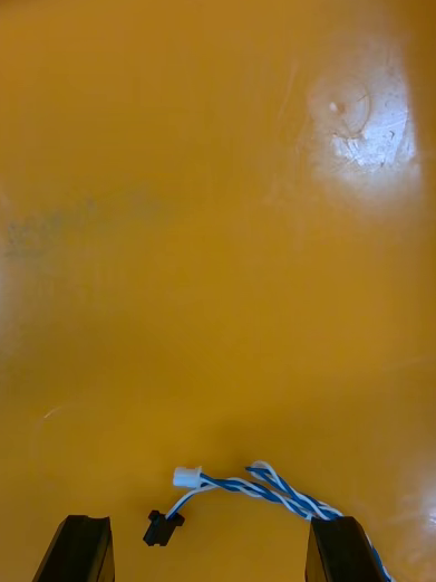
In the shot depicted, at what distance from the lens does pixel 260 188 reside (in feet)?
0.433

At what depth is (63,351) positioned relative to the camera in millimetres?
137

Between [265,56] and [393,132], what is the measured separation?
4.3 centimetres

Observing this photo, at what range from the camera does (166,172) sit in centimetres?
13.1

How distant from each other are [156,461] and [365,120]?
4.83 inches

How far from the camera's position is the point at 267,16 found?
12.7 centimetres

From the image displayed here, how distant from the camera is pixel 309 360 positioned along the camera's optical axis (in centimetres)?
13.7

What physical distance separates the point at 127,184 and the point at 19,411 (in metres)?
0.080

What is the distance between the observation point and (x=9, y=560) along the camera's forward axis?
0.144 m

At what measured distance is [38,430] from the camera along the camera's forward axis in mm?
139

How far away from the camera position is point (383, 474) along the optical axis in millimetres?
142

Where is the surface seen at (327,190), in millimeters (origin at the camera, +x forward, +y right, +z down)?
(132, 32, -29)

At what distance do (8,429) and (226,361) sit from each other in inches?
2.94

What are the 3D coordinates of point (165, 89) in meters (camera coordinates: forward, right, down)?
(0.129, -0.015, -0.057)

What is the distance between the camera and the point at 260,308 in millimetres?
136

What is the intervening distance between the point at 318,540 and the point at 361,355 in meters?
0.062

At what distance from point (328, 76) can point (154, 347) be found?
9.4cm

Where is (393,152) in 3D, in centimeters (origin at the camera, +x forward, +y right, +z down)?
(13.1, 5.1, -4.0)
